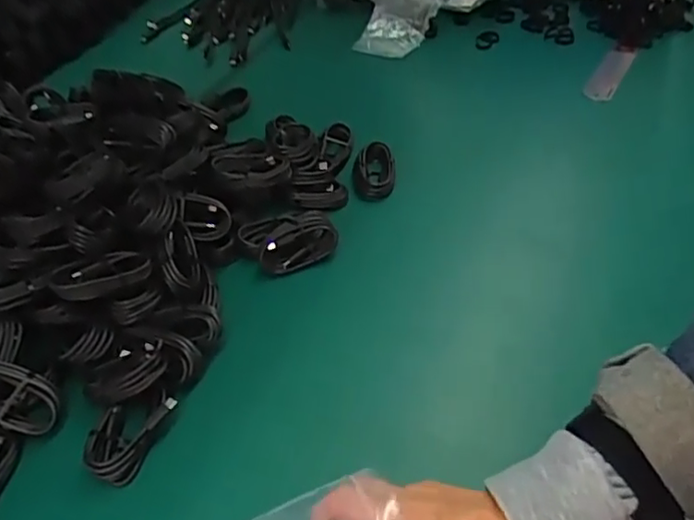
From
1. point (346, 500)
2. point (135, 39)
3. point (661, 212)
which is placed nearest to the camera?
point (346, 500)

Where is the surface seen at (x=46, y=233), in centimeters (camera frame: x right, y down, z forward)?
(-24.5, -2.2, 52.5)

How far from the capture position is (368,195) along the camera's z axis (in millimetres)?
644

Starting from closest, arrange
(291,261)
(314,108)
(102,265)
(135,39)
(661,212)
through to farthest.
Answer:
(102,265) → (291,261) → (314,108) → (135,39) → (661,212)

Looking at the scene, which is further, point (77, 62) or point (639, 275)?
point (639, 275)

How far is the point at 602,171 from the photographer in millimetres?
957

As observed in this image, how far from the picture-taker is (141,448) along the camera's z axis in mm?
460

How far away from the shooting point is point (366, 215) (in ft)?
2.188

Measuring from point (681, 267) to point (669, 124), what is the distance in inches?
12.66

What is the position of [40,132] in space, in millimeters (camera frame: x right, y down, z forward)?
(-330, -138, 694)

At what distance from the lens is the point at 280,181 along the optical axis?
1.992 feet

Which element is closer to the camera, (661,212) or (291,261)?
(291,261)

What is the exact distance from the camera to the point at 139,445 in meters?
0.459

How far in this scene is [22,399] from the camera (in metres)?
0.486

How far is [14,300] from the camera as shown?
0.503 metres

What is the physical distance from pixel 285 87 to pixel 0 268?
442 mm

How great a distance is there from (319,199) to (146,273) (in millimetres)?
195

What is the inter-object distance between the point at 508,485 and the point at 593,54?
0.721m

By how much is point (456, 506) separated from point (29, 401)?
33.8 cm

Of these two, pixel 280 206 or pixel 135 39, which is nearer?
pixel 280 206

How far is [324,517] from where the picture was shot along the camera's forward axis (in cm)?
35.3

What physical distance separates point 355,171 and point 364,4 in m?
0.363

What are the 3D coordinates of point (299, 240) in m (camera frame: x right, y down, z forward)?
(-0.044, -0.019, 0.586)
